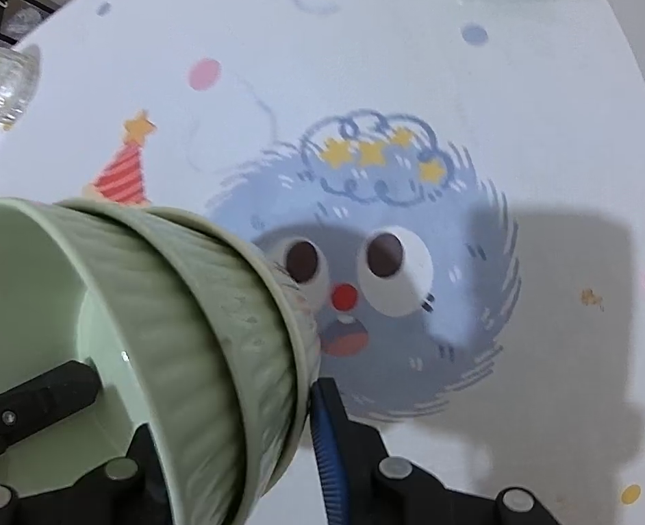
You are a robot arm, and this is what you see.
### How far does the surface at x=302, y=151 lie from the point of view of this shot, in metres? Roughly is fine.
The depth is 0.22 m.

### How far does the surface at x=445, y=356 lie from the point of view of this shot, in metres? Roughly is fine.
The depth is 0.20 m.

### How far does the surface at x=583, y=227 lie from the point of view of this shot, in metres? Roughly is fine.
The depth is 0.18 m.

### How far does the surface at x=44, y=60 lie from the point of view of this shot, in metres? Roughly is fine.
The depth is 0.31 m.

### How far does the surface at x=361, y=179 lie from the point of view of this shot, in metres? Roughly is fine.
The depth is 0.21 m.

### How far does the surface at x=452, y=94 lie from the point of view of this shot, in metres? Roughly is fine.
The depth is 0.20 m.

